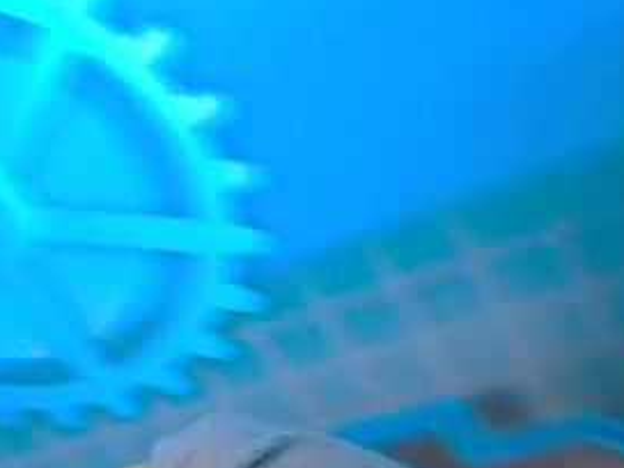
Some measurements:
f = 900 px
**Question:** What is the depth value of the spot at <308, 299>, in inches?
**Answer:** Its depth is about 17.1in.

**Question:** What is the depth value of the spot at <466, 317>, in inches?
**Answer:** Its depth is about 17.1in.

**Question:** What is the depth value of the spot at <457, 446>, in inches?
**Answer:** Its depth is about 19.0in.

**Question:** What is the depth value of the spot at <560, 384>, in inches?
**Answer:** Its depth is about 17.9in.

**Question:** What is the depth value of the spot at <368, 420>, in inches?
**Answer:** Its depth is about 18.8in.

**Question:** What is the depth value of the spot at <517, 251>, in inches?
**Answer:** Its depth is about 16.2in.

